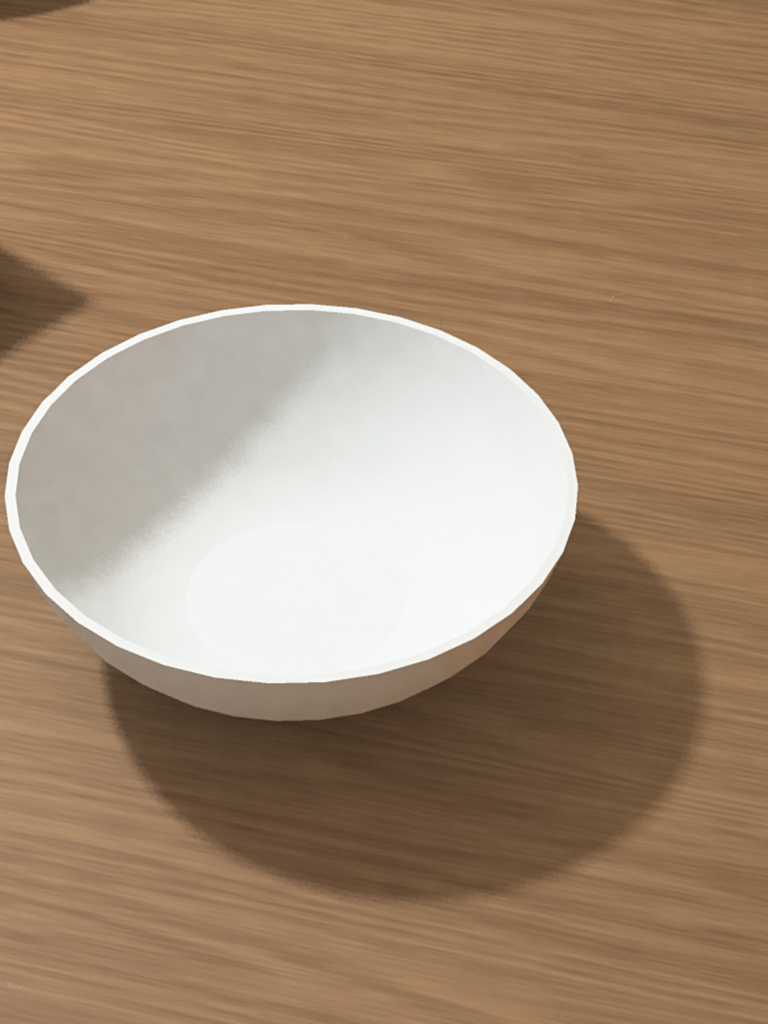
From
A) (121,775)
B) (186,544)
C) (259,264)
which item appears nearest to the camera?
(121,775)

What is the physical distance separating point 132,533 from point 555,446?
141 mm

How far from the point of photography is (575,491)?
625mm

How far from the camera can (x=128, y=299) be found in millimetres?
787

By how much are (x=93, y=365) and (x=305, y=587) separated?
0.099 metres

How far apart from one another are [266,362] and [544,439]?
105mm

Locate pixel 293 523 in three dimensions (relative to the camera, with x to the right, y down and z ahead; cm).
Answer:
(-3.0, 0.4, 68.9)

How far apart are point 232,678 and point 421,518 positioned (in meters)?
0.138

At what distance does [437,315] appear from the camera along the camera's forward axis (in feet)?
2.569

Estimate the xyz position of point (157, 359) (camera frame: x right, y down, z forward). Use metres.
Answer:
(-0.075, -0.050, 0.683)

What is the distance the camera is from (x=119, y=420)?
677 mm

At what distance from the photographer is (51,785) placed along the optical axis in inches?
23.98

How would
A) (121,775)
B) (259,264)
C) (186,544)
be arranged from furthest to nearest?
(259,264) > (186,544) > (121,775)

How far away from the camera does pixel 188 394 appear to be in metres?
0.691

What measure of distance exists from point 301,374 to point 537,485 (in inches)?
3.85

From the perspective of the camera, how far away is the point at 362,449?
0.698 meters

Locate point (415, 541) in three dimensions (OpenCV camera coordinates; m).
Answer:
(0.010, 0.010, 0.681)

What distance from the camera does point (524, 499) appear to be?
65.7 cm

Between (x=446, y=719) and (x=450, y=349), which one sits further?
(x=450, y=349)

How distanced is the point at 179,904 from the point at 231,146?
1.287 feet

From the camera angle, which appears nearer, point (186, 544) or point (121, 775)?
point (121, 775)

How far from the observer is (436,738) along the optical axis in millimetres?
625

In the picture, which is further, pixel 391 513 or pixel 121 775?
pixel 391 513
